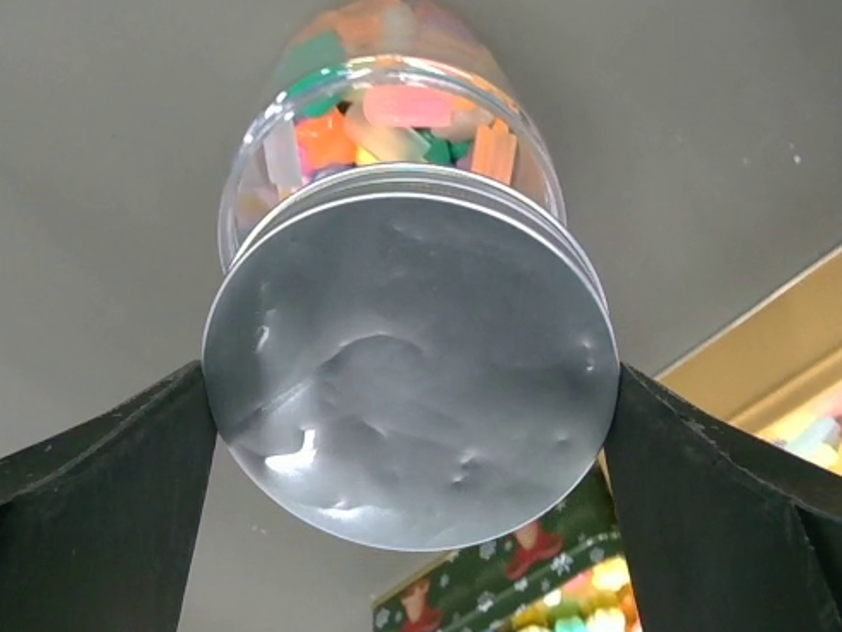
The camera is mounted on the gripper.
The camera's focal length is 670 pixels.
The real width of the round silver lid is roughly 79 mm.
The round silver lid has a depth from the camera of 128 mm.
